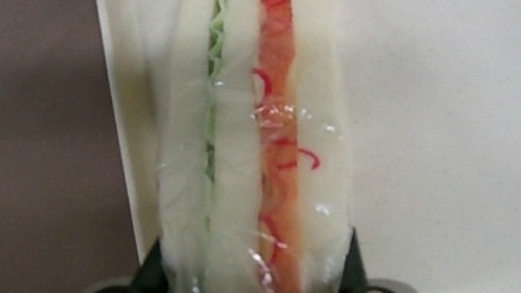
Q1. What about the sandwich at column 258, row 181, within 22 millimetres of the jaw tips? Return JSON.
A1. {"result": false}

